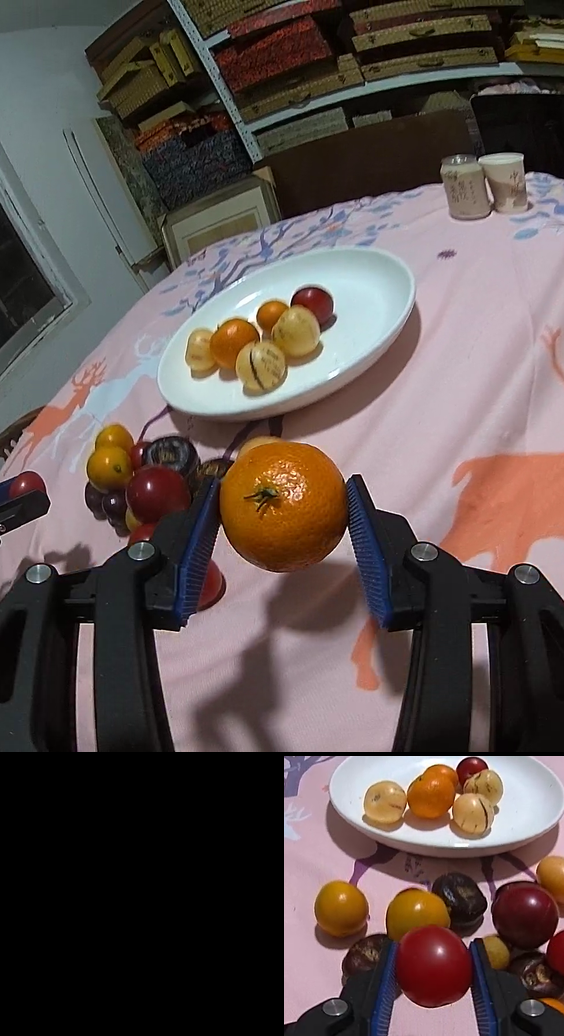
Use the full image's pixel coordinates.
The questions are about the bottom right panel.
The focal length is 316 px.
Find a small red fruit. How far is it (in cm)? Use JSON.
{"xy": [434, 967], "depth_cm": 10.6}
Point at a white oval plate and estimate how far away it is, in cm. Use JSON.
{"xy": [519, 775], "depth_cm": 38.3}
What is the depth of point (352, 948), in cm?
18.9
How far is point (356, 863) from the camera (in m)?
0.271
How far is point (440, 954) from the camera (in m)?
0.108
